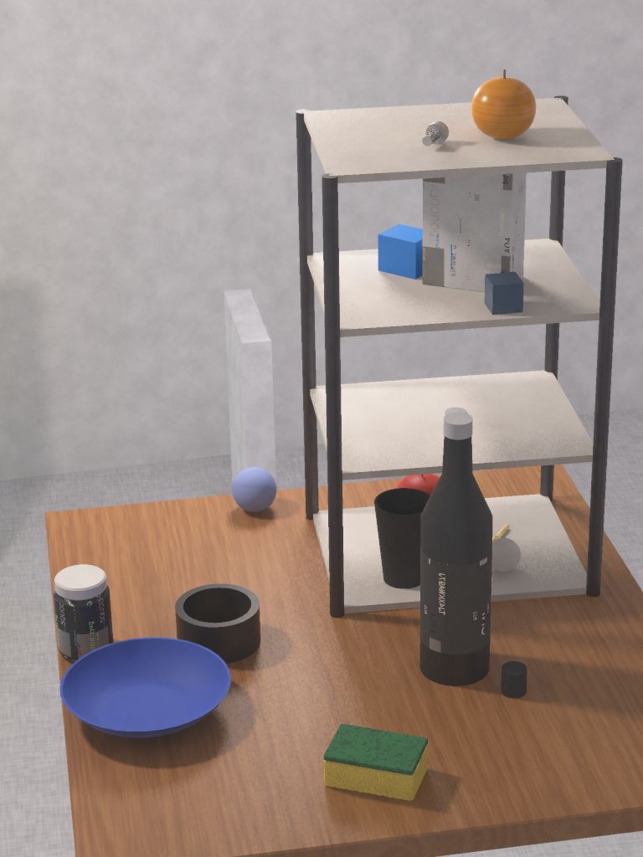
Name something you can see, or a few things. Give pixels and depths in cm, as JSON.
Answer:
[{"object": "sponge", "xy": [376, 762], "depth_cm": 188.2}, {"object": "bowl", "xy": [145, 686], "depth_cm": 207.0}]

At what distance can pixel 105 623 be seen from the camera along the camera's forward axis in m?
2.11

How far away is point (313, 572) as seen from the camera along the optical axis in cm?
229.3

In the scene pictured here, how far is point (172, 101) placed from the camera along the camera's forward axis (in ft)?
14.02

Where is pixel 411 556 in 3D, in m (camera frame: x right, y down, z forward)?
(0.104, 0.148, 2.215)

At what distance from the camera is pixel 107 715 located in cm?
202.3

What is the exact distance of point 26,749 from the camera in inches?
140.89

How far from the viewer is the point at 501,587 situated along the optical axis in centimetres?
223.8

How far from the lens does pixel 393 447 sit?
2185 millimetres

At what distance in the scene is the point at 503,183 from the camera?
6.829ft

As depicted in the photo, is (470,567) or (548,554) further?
(548,554)

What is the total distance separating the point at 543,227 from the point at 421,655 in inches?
104.55

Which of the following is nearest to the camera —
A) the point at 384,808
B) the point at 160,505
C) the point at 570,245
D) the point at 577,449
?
the point at 384,808

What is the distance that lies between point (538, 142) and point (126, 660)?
717 mm

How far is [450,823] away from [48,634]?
2200mm

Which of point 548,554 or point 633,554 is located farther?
point 633,554

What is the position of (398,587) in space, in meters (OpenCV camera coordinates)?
(0.090, 0.185, 2.238)

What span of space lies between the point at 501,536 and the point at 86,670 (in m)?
0.56
